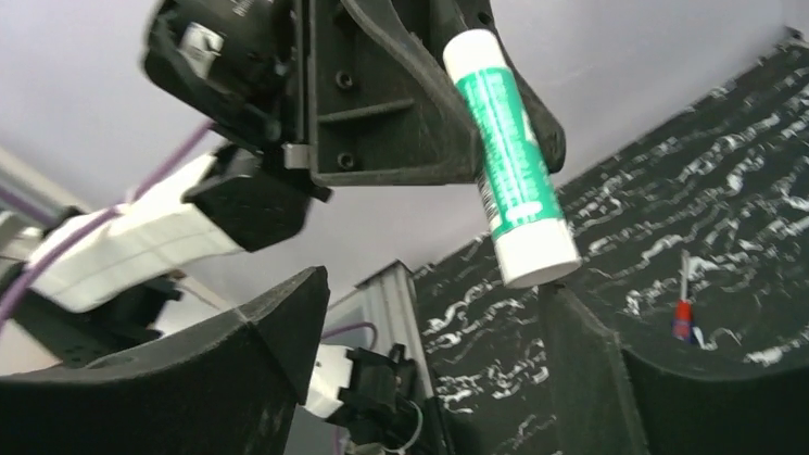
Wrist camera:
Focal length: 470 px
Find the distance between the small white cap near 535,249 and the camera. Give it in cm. Roughly 12 centimeters from the viewpoint.
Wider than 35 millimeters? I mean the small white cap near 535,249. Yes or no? No.
